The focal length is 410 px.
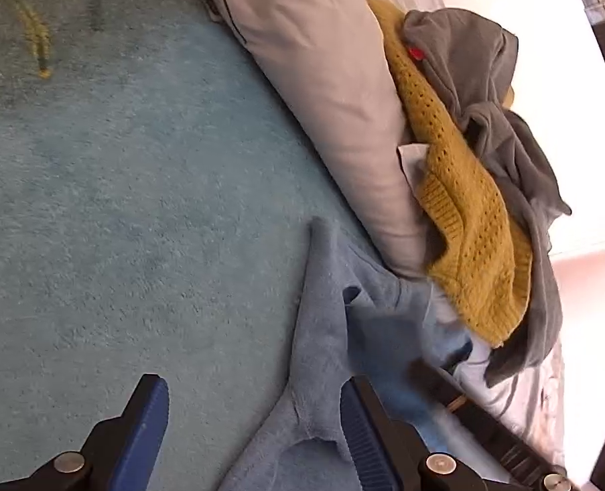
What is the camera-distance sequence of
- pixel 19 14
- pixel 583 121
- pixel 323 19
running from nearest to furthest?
pixel 19 14, pixel 323 19, pixel 583 121

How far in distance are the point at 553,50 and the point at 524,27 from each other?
0.453 ft

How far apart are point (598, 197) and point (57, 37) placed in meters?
1.95

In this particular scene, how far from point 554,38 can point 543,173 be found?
126.4 cm

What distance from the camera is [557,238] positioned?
168.7 centimetres

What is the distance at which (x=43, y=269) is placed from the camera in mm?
149

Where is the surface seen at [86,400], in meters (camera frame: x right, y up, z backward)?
(-0.088, -0.064, -0.144)

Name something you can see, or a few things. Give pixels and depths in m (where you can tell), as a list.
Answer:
- mustard knit sweater [465, 199]: 0.303 m
- dark grey garment [492, 92]

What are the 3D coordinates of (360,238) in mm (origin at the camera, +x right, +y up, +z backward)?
(48, 6, -340)

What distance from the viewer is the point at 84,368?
0.489 ft

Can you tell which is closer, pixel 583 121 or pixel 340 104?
pixel 340 104

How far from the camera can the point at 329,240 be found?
0.932 ft

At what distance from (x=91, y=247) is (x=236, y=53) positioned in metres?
0.19

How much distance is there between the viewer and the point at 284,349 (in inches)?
9.62

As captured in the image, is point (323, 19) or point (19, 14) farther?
point (323, 19)

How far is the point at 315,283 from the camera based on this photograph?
0.26 meters

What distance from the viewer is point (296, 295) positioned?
0.26m

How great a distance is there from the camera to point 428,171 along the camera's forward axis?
30.9 cm
